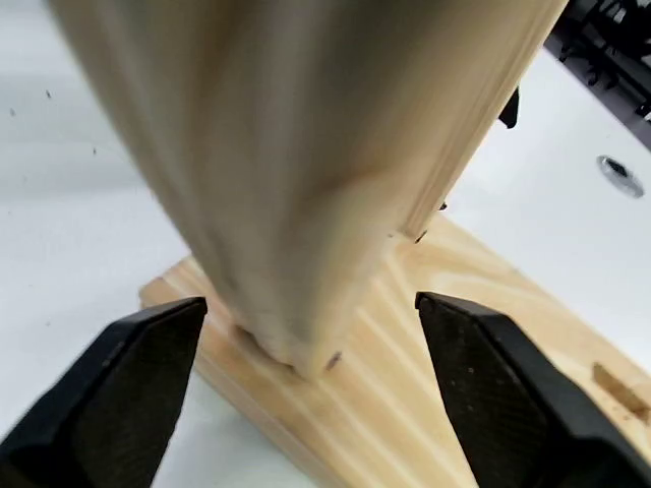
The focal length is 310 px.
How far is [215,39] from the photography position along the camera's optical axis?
44 mm

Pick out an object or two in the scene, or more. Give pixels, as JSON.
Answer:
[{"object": "board", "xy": [407, 395]}]

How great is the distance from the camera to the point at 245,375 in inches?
5.07

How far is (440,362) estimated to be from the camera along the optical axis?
8.5 centimetres

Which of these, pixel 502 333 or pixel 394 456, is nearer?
pixel 502 333

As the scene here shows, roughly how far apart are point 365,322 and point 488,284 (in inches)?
3.56

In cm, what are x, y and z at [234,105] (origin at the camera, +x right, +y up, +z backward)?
(-1.4, 2.8, -5.1)

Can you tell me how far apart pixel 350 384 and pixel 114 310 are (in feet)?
0.372

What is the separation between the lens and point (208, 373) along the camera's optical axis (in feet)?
0.437

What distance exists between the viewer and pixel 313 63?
44 millimetres

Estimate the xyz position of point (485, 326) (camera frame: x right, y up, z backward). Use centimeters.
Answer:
(3.6, -1.2, -6.7)

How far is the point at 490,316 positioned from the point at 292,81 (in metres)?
0.062

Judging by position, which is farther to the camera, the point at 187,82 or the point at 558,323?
the point at 558,323

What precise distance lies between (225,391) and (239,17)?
0.422 ft

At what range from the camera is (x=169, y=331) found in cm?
7.8

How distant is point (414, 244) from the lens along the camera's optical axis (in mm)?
188

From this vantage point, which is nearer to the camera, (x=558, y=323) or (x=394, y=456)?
(x=394, y=456)

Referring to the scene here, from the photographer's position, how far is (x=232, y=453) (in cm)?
12.4
